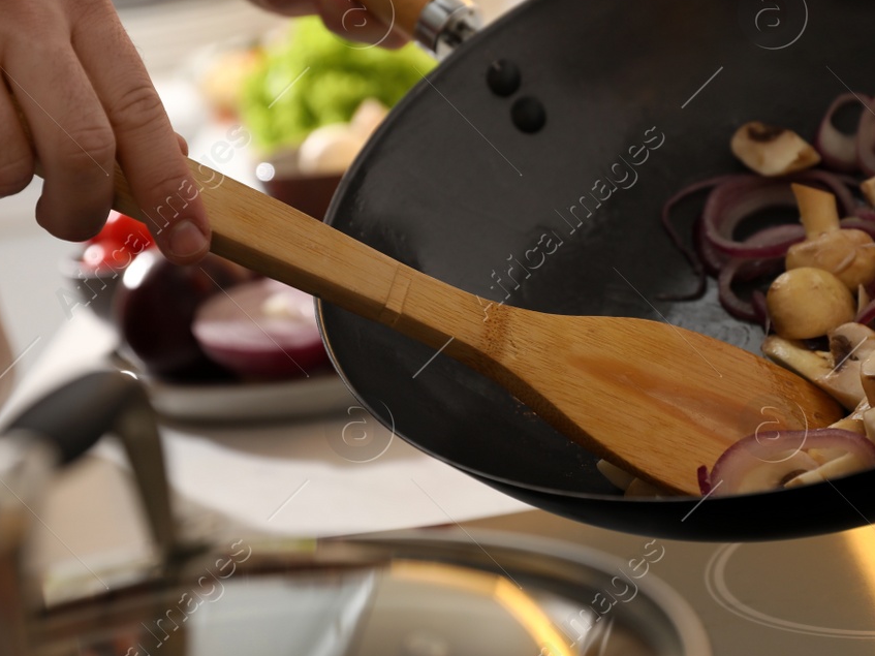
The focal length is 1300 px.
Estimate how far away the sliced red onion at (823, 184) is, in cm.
69.2
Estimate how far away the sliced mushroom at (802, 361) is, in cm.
59.3
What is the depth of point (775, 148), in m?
0.697
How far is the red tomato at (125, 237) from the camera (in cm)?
127.5
